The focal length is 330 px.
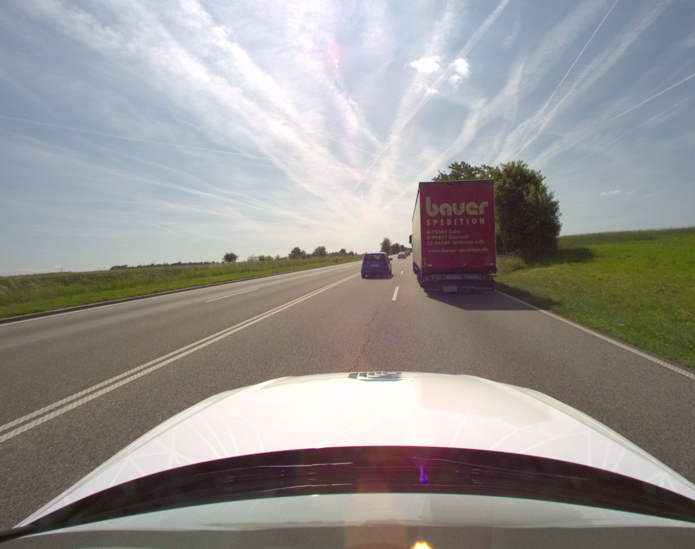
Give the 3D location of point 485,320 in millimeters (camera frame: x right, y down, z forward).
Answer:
(3009, 984, 7007)

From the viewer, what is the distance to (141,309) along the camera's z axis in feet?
34.5

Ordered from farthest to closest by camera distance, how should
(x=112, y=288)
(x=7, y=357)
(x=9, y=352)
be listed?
(x=112, y=288) > (x=9, y=352) > (x=7, y=357)

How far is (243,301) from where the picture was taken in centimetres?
1145

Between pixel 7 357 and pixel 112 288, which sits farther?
pixel 112 288

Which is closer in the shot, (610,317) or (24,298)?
(610,317)

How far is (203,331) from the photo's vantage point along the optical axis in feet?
23.3

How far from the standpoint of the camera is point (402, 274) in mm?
22315

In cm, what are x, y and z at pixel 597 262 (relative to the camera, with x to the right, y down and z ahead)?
(1203, -55, 1490)

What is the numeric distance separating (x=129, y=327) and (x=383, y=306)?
6.13m

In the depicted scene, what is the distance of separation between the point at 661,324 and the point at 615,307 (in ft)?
5.86

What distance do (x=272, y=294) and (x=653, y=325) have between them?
11307 millimetres

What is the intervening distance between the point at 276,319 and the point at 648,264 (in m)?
15.4

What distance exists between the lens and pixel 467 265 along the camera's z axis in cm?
1078

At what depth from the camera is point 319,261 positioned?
45673mm

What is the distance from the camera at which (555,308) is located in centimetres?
766

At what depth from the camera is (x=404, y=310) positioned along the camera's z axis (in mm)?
8481

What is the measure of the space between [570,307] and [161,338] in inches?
352

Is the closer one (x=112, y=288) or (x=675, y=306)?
(x=675, y=306)

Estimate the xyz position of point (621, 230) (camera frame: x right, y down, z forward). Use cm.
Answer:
(3286, -522, 3646)

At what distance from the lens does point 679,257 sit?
13050 mm

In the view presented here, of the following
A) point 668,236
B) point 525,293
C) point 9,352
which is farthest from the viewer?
point 668,236

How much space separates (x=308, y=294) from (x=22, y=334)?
737cm
